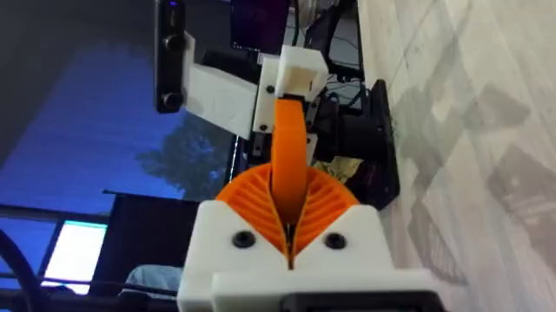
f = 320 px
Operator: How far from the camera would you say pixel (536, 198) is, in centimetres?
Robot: 21.5
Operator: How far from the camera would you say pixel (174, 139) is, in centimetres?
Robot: 251.4
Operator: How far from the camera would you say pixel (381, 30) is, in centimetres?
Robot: 55.0
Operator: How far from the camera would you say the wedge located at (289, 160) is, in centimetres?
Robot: 16.9
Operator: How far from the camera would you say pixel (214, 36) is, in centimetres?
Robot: 294.0
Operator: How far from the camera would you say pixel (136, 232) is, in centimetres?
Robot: 177.8
